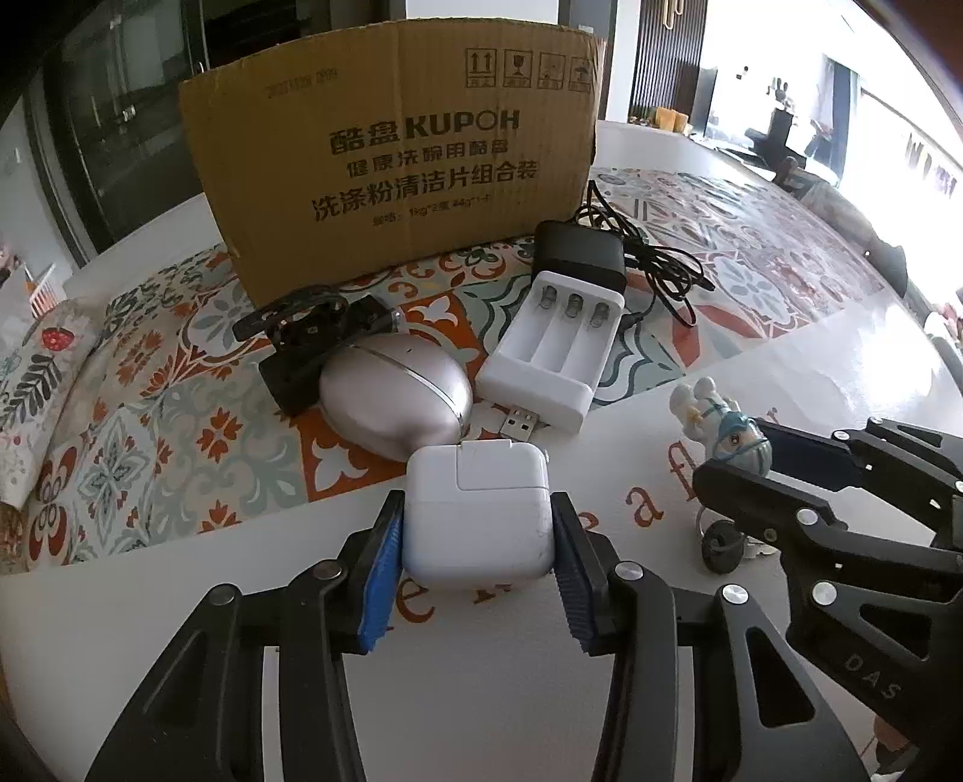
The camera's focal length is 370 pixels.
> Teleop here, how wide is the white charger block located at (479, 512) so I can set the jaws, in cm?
About 4.2 centimetres across.
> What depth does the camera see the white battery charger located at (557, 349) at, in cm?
It's about 16.0 centimetres away.
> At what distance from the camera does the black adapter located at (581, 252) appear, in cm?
Approximately 18.0 centimetres.
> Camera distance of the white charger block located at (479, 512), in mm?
I'd say 102 millimetres.
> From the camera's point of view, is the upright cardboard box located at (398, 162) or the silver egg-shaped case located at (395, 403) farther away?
That would be the upright cardboard box.
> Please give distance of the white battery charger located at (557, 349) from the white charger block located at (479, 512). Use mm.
Around 88 millimetres.
